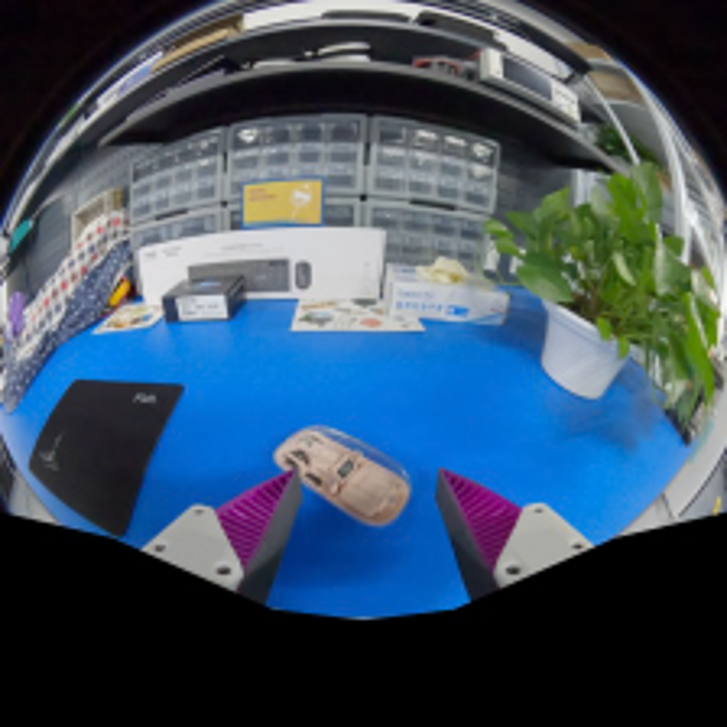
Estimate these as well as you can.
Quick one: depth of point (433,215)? Approximately 52 cm.
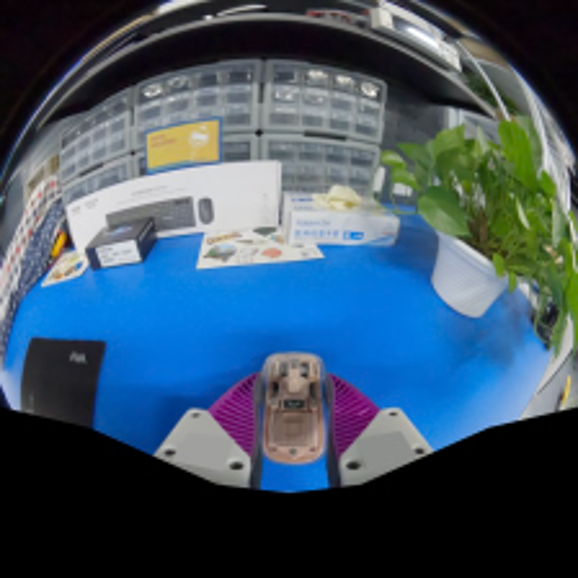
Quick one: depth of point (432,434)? Approximately 15 cm.
